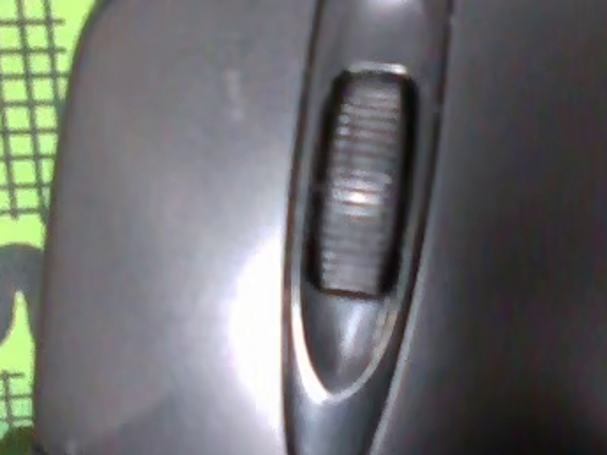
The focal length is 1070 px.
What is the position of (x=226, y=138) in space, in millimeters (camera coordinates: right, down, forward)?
(-7, -8, 95)

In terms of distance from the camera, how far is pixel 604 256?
3.91 inches

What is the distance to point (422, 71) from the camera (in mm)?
94

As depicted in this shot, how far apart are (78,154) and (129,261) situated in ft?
0.04

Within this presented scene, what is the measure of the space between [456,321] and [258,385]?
0.02 m

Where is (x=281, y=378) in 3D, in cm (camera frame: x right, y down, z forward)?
(-0.2, 1.3, 9.5)

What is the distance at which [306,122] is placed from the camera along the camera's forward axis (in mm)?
94

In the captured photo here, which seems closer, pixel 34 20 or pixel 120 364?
pixel 120 364

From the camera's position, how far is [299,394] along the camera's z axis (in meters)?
0.10

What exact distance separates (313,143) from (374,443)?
0.03 metres

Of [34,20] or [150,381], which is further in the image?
[34,20]

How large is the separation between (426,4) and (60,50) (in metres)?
0.06

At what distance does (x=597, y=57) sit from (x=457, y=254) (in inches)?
0.87

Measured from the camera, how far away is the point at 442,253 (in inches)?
3.75

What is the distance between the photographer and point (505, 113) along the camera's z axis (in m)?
0.10

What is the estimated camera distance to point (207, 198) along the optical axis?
0.10 meters

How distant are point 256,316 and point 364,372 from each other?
0.01 meters

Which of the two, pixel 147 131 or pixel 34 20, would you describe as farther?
pixel 34 20

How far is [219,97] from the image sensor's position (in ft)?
0.31

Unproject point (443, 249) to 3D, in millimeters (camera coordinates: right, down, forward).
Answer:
(12, 2, 95)

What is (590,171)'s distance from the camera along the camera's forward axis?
9.8 cm
